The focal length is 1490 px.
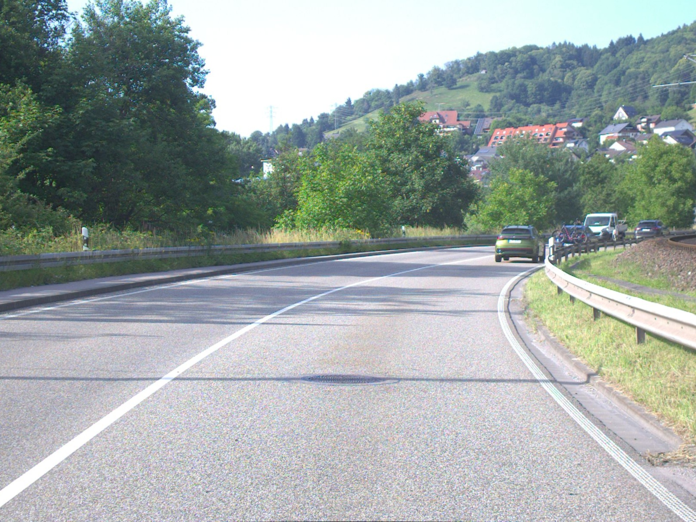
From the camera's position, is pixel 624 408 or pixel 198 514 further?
pixel 624 408

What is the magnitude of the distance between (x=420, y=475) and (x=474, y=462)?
695 mm

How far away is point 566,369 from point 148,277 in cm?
1977

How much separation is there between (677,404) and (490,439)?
6.22ft

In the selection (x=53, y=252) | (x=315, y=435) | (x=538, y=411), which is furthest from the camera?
(x=53, y=252)

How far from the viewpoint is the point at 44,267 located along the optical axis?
104 feet

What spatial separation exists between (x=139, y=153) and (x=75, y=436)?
118 ft

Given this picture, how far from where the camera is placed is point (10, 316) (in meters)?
22.8

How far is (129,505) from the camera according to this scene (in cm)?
827

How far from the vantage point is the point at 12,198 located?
37.3m

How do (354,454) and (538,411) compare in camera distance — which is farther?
(538,411)

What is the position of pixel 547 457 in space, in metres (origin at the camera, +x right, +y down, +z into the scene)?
(1.37, 1.35, 10.28)

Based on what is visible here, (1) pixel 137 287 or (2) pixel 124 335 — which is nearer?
(2) pixel 124 335

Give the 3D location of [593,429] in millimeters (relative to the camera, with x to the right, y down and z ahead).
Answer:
(1945, 1328, 11795)

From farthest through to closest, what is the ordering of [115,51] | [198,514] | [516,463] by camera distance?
[115,51] → [516,463] → [198,514]

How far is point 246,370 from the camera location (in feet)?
51.8

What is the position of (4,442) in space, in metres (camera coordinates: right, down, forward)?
(-2.42, 1.27, 10.50)

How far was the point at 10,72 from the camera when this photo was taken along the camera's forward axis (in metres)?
43.3

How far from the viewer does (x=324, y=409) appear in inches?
496

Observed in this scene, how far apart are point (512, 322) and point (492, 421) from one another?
12052 millimetres

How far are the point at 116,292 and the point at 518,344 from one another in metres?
12.7

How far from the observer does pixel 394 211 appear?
7564cm

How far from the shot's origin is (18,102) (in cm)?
4227
